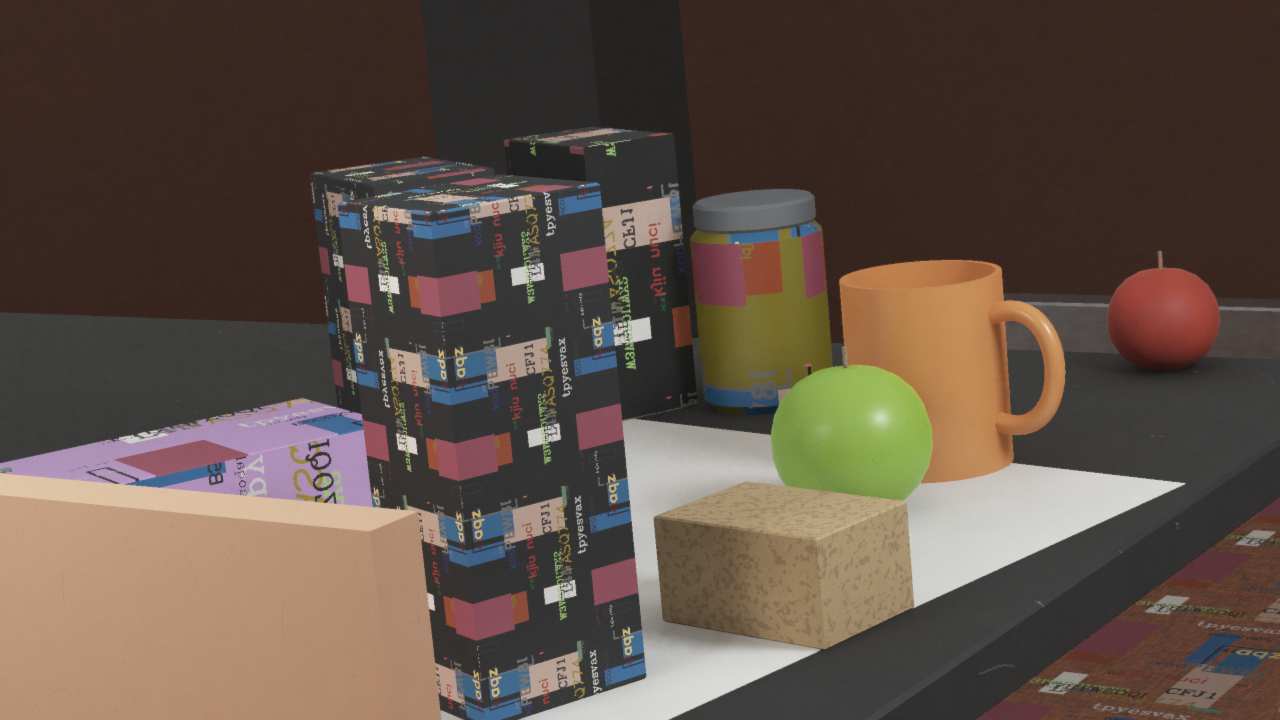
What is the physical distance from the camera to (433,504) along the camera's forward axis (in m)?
0.922

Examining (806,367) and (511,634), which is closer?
(511,634)

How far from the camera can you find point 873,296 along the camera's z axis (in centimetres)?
120.8

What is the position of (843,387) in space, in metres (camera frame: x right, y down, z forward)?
(0.094, 0.013, 1.143)

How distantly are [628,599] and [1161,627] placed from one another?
2.183 m

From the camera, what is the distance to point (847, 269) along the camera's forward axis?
14.232 ft

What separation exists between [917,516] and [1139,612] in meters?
2.010

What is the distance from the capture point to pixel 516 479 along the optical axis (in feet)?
3.011

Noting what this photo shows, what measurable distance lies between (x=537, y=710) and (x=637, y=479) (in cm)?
35.3

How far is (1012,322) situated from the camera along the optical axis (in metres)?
3.751

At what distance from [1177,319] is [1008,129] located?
276.3 centimetres

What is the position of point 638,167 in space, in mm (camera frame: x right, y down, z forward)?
(-1, -109, 1399)

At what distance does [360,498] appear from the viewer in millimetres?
1172

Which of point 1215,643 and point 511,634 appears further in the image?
point 1215,643

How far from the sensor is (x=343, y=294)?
4.407 ft

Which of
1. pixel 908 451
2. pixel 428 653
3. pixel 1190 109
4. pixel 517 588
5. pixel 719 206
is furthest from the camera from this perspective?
pixel 1190 109

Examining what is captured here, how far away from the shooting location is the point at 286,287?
5.103 meters
